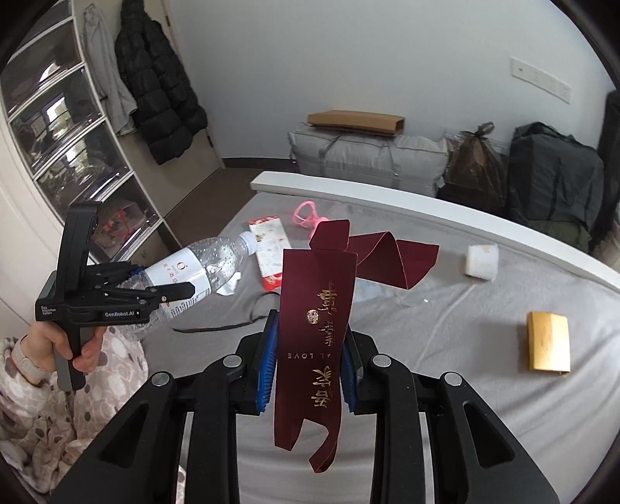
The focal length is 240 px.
Operator: What distance separates the dark red ribbon at column 321, row 310 from the camera in cm?
Robot: Roughly 9.7 cm.
Operator: Guess how far the spot at column 407, row 164 is from the lens. I need it in cm.
Robot: Roughly 79.5 cm.
Operator: Estimate the camera's range to the spot at column 252, row 422. I need it in cm.
Robot: Roughly 28.3 cm.
Operator: Nearer to camera: the spot at column 321, row 176, or the spot at column 219, row 336?
Robot: The spot at column 219, row 336.
Operator: The spot at column 381, row 76 — depth in cm?
Robot: Roughly 82.1 cm.
Operator: Quick one: the spot at column 333, row 55 nearer the lens than the spot at column 141, row 256? Write 1 for yes and 0 for no.
Robot: 1
